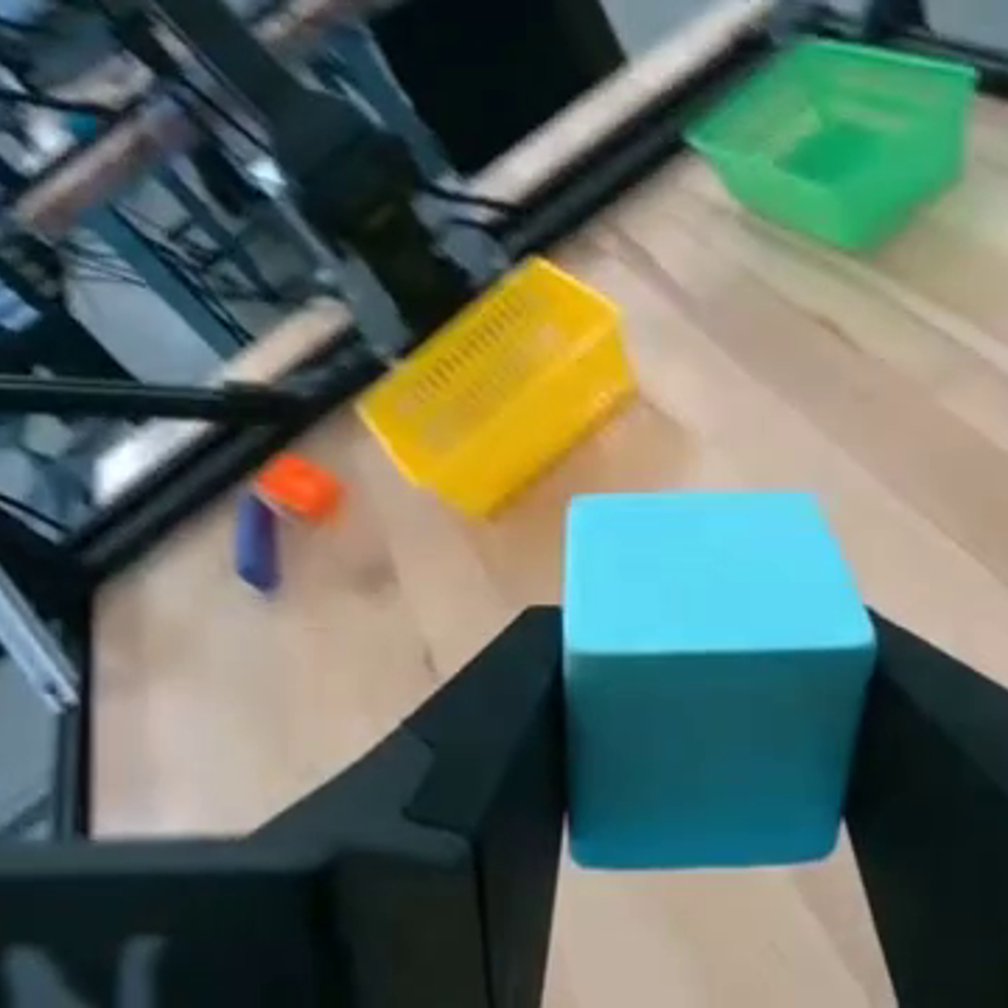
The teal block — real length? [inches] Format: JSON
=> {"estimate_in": 1.7}
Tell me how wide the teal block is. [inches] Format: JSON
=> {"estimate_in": 1.1}
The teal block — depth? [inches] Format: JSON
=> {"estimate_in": 3.4}
